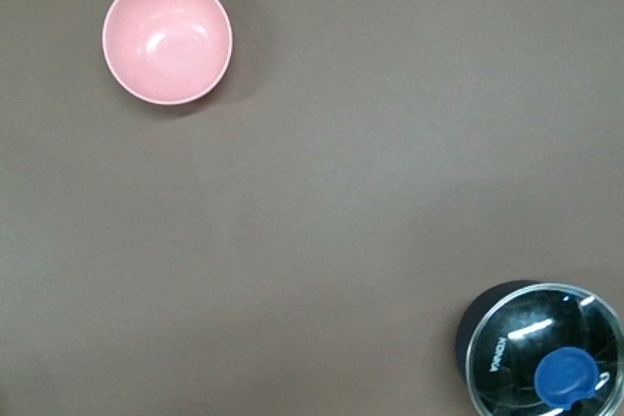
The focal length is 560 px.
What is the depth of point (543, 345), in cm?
58.9
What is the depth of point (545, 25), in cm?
64.2
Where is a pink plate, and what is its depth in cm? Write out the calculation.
Location: (166, 25)
Edges: (103, 39), (231, 39)
Apparent size = 231 - 103 = 128 px
Real size ≈ 13.8 cm
Distance = focal length · real size / apparent size = 560 · 13.8 / 128 = 60.4 cm
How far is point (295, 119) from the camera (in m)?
0.645
